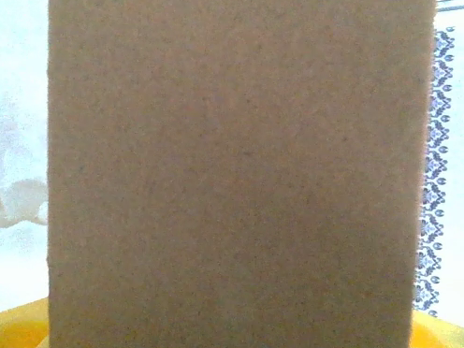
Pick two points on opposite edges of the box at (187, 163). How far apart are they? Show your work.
Real span ≈ 5.0 cm
Endpoints: (49, 163), (423, 163)
Apparent span = 423 - 49 = 374 px
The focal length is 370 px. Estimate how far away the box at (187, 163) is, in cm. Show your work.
Depth = focal length × real span / apparent span = 370 × 5.0 / 374 = 4.9 cm
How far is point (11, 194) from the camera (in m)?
0.198
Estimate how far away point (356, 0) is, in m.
0.045
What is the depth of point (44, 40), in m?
0.209
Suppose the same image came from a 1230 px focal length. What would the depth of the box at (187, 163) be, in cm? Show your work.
Depth = focal length × real span / apparent span = 1230 × 5.0 / 374 = 16.4 cm
